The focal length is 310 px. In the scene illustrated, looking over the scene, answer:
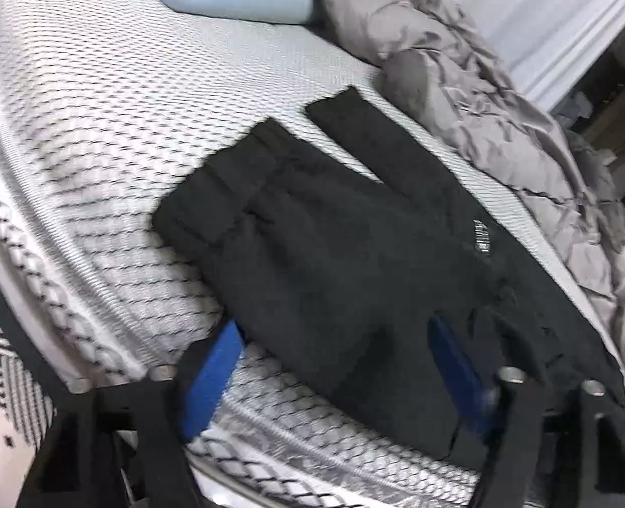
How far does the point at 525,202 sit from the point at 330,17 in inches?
27.32

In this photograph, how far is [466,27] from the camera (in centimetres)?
64.6

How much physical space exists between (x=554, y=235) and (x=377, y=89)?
1.973 ft

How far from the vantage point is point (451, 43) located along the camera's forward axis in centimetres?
64.3

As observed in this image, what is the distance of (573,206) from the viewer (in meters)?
0.682

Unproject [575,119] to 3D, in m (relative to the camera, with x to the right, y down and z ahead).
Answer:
(2.959, -1.483, 2.300)

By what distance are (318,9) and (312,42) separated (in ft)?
0.460

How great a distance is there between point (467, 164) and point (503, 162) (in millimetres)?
128

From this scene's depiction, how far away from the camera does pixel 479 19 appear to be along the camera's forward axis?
1.320 meters

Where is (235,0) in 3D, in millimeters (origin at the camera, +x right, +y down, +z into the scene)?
(-146, -435, 393)

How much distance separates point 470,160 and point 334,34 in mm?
446

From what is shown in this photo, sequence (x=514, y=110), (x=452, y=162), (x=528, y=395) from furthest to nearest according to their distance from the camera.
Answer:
(x=514, y=110)
(x=452, y=162)
(x=528, y=395)

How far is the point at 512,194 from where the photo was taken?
2.202 feet

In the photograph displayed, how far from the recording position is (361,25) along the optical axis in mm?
578

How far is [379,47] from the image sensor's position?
0.592 metres

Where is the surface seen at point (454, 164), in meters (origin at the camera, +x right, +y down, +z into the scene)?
(0.275, -0.172, 0.538)

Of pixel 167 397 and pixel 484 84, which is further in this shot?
pixel 484 84

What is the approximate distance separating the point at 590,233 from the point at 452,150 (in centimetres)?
57.7

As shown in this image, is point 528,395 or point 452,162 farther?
point 452,162

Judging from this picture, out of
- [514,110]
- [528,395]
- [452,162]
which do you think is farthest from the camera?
[514,110]

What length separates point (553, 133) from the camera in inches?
26.37

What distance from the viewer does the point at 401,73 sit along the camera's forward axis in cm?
53.9

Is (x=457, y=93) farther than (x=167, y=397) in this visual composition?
Yes
